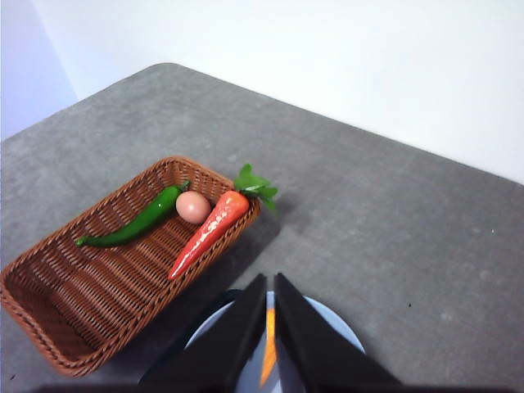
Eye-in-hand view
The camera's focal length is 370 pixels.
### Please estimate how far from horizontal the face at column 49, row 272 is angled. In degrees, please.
68

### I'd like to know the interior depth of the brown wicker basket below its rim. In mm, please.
53

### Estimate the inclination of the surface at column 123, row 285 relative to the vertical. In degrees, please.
89

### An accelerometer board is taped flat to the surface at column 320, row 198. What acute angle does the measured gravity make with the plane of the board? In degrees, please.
90

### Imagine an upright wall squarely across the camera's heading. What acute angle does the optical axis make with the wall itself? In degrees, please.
46

